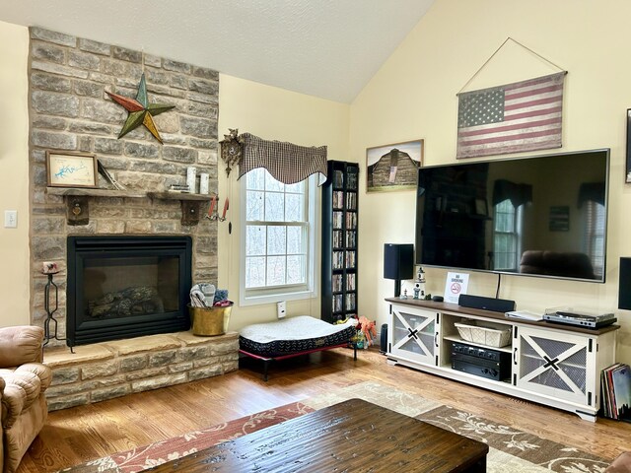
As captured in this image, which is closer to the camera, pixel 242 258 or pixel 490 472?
pixel 490 472

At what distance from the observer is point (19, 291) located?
11.1ft

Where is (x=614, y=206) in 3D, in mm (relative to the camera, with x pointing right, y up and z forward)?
(2145, 216, 3432)

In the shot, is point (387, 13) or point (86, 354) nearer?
point (86, 354)

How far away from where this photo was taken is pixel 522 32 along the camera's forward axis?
394cm

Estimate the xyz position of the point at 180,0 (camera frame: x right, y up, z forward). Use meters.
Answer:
(-1.00, 1.76, 3.56)

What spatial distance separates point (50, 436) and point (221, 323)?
4.84 ft

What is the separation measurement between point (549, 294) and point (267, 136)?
287 cm

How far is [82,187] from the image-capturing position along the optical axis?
348 centimetres

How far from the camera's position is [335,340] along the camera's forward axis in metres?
4.36

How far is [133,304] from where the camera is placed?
394 cm

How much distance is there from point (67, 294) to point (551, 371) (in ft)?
11.6

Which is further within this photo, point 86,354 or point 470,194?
point 470,194

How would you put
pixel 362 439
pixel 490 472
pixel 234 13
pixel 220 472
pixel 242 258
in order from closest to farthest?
pixel 220 472 < pixel 362 439 < pixel 490 472 < pixel 234 13 < pixel 242 258

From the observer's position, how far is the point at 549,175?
356 centimetres

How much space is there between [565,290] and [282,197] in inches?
107

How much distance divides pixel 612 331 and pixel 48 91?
4294 mm

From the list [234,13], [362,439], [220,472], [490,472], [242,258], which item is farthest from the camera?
[242,258]

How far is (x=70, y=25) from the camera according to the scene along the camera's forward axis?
11.2 feet

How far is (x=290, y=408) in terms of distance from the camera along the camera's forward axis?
3.28 metres

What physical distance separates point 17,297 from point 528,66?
427 cm

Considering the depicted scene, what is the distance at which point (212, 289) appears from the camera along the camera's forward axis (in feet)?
13.2

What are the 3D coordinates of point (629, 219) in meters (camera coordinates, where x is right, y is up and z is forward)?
(2.21, 0.12, 3.37)
